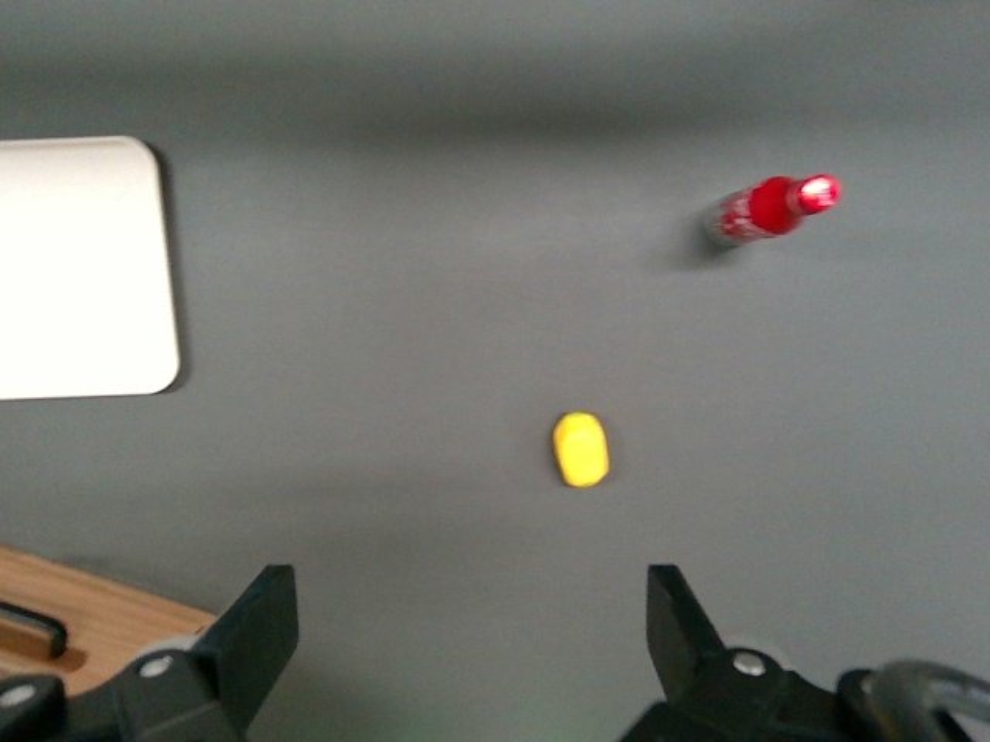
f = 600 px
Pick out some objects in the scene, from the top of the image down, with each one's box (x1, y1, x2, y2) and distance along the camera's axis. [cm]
1. white tray: [0, 136, 179, 399]; 62.7 cm
2. red bottle: [704, 175, 842, 247]; 47.7 cm
3. yellow object: [554, 411, 609, 487]; 60.7 cm

